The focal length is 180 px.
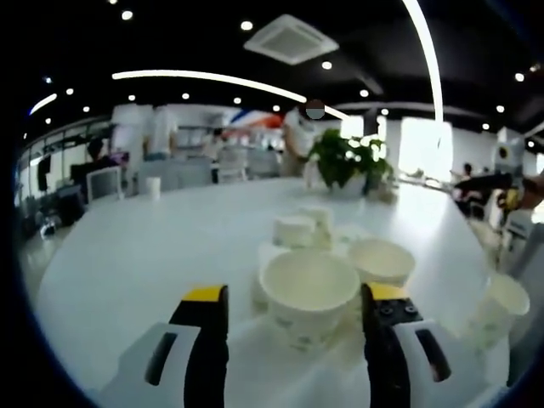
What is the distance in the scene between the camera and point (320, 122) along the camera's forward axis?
238.96 inches

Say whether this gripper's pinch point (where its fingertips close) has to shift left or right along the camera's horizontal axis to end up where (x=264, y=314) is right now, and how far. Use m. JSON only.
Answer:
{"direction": "left", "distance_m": 0.026}

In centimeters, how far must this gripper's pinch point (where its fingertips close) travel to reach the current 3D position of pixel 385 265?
9.4

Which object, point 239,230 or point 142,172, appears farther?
point 142,172

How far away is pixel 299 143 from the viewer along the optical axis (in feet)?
4.937

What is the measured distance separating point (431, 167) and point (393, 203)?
190.28 inches

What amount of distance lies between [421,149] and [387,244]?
5.565m

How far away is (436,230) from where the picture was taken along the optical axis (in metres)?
0.423

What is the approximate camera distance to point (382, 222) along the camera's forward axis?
491mm

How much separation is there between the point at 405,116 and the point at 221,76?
500.4 cm

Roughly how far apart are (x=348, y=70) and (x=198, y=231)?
4020mm

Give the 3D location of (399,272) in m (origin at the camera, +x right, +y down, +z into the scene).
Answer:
(0.096, 0.056, 0.133)

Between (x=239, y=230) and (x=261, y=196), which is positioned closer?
(x=239, y=230)

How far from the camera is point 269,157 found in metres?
2.781

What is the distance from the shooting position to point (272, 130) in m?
5.578

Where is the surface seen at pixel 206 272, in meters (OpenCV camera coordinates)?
(-0.125, 0.094, 0.238)

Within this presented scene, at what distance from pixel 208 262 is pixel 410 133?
5.815m

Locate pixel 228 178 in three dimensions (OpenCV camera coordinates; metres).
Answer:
(-0.989, -0.479, 2.758)

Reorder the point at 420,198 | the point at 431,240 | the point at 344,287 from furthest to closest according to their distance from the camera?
the point at 420,198, the point at 431,240, the point at 344,287

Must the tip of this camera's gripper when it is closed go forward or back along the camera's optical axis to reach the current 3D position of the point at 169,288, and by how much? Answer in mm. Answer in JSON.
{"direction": "forward", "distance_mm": 64}

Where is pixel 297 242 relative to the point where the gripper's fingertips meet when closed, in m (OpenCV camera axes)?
(0.012, -0.008, 0.101)

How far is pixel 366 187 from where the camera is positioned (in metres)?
0.781

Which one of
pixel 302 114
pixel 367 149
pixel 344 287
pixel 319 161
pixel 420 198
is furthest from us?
pixel 302 114

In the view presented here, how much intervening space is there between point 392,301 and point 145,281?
0.958 ft

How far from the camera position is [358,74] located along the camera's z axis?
112.21 inches

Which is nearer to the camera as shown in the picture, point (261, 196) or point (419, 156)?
point (261, 196)

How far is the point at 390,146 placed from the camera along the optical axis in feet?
15.388
